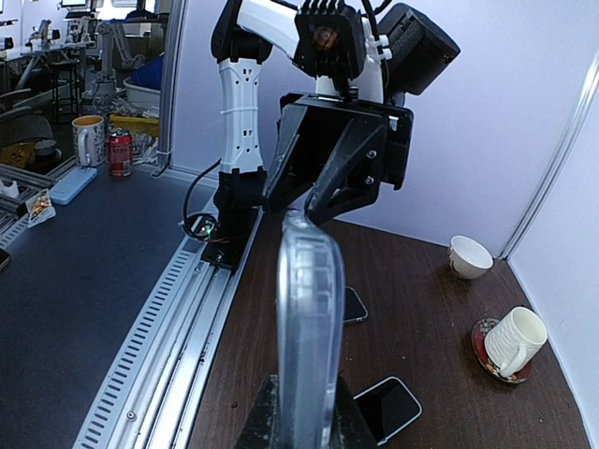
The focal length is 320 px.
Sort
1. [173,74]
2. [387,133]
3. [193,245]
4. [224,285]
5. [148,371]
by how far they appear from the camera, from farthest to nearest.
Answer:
[173,74], [193,245], [224,285], [148,371], [387,133]

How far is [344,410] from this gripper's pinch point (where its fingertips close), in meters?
0.026

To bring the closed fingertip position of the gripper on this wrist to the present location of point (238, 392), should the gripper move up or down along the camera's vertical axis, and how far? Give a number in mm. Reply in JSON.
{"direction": "down", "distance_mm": 166}

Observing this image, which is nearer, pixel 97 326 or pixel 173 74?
pixel 97 326

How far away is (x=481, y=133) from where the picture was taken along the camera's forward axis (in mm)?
670

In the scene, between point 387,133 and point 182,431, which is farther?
point 182,431

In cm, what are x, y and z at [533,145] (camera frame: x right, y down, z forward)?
(60.3, -20.1, 66.7)

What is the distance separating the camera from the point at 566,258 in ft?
1.962

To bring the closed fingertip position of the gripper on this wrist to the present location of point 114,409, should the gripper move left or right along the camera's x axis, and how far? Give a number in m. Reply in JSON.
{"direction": "left", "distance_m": 0.232}

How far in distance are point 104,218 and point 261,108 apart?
0.421 m

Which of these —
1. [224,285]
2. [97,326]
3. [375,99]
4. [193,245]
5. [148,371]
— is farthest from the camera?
[193,245]

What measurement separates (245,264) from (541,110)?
0.794m

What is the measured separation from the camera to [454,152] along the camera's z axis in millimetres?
705

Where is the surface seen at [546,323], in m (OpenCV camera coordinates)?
(0.606, 0.253, 0.608)

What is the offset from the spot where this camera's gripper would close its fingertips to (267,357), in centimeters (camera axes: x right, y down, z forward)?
(-5.4, 13.7, 32.8)

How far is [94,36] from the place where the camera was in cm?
270.5

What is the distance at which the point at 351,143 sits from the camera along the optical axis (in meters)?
0.185

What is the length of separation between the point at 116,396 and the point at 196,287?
8.70 inches

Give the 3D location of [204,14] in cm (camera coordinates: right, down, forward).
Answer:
(-22.1, -46.1, 57.9)

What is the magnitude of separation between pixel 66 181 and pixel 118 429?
1.894ft

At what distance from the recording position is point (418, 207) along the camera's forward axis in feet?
2.598

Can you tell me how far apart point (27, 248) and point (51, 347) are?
0.236 m

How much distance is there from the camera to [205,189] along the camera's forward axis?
740 mm

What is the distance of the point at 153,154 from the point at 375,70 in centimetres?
72.1

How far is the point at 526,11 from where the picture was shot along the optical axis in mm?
491

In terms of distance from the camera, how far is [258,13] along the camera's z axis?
1.230ft

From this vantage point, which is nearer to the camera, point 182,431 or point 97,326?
point 182,431
